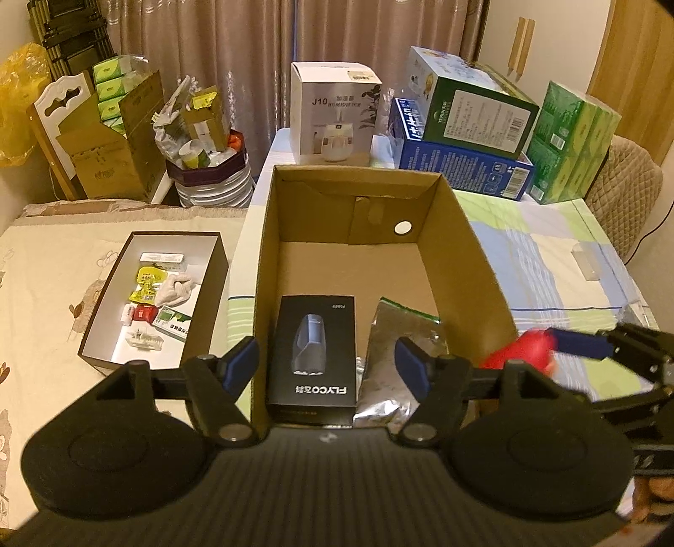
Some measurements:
[request] Determine the additional camera distance of the spot at <395, 22> over the spot at <73, 280>.
[reply] 15.0 in
[request] How much more remote from the camera is the spot at <201, 305> than the spot at <466, 291>?
[reply] 10.7 in
[request] I need to know: is the spot at <398, 54> nearer the camera than the spot at <404, 141> is? Answer yes or no.
[reply] no
[request] Checking: how far is the spot at <395, 22> from the spot at <73, 280>?
[reply] 62.8 in
[request] From where this photo was taken, how far away is the spot at <278, 34>?
[reply] 44.0 in
